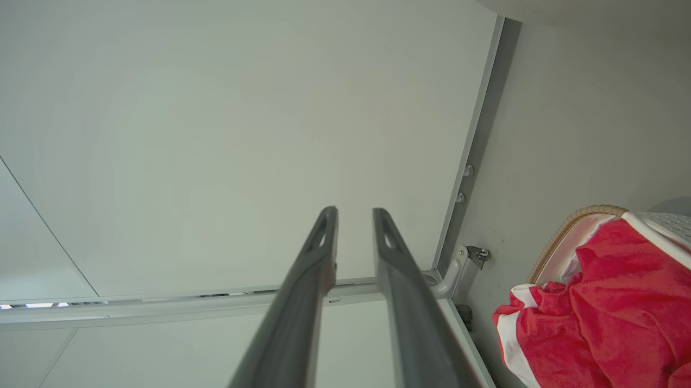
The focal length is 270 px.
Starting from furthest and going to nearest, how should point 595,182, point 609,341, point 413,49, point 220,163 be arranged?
point 220,163, point 413,49, point 595,182, point 609,341

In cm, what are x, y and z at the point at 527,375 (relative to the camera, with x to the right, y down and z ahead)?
(26.9, 26.8, 38.2)

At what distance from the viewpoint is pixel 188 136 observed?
0.614 metres

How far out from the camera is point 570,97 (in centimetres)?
48.7

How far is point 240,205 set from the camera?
0.731 meters

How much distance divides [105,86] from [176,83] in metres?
0.144

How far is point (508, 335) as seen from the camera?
1.321 feet

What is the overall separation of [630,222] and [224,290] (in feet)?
3.286

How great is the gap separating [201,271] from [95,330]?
320 mm

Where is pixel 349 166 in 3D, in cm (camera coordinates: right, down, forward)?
(1.0, -7.4, 71.3)

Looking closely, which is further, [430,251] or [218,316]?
[430,251]

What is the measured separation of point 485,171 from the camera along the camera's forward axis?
75.8 centimetres

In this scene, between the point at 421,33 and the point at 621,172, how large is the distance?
0.444m

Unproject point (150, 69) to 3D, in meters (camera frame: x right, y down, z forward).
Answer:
(-0.402, -0.256, 0.533)

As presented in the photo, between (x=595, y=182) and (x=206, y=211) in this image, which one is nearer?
(x=595, y=182)

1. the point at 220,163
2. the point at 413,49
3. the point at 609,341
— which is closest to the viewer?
the point at 609,341

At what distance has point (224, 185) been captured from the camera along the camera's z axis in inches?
27.24

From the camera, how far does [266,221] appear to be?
2.533 ft

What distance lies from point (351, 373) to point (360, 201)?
17.55 inches

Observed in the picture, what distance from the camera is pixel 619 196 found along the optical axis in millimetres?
412

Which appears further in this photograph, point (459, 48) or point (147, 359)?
point (147, 359)

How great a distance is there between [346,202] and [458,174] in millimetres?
331

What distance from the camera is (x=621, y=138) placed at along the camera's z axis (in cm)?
40.4
